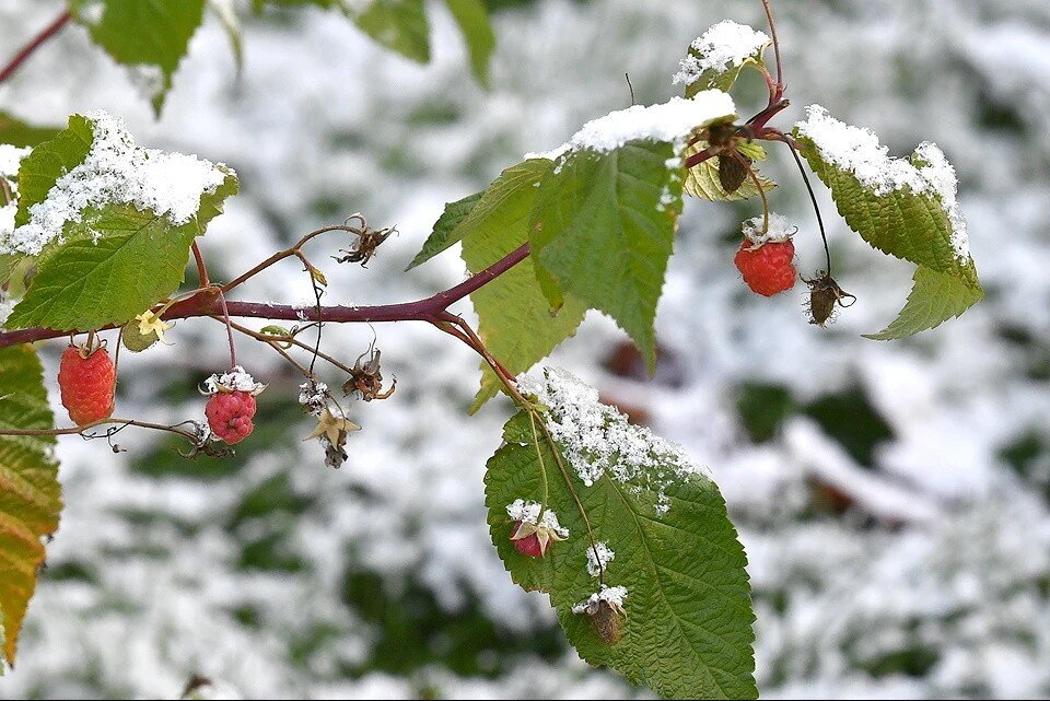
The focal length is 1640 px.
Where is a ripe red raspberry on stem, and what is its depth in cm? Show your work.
Location: (768, 255)
Edges: (768, 296), (769, 213)
Apparent span = √((769 - 768)² + (296 - 213)²) = 83 px
Physical span ≈ 2.2 cm
Distance from the camera = focal length · physical span / apparent span = 1640 · 2.2 / 83 = 43.5 cm
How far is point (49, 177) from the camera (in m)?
0.408
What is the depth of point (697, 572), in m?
0.439
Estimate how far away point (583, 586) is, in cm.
43.8
